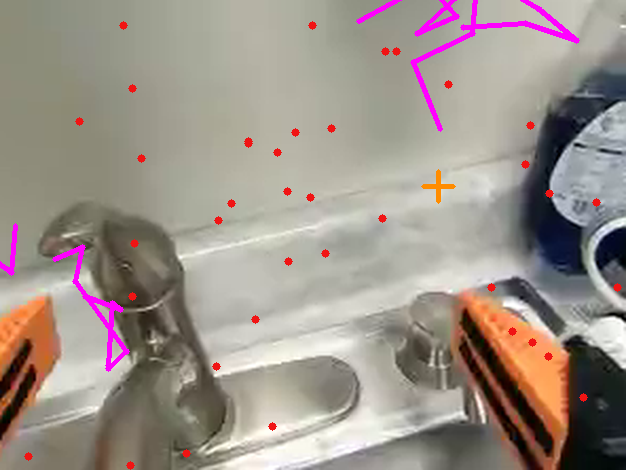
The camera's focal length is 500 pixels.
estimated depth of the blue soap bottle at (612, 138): 360mm
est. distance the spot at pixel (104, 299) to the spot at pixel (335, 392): 200mm
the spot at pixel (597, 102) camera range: 354mm
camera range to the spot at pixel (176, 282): 273mm
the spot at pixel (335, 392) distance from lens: 394mm
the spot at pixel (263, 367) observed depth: 407mm
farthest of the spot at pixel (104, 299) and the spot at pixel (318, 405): the spot at pixel (318, 405)
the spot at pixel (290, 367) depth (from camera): 408mm
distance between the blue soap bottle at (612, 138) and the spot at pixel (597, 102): 27mm
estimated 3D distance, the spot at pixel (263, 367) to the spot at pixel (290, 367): 22mm
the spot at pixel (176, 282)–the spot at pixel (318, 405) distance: 169mm
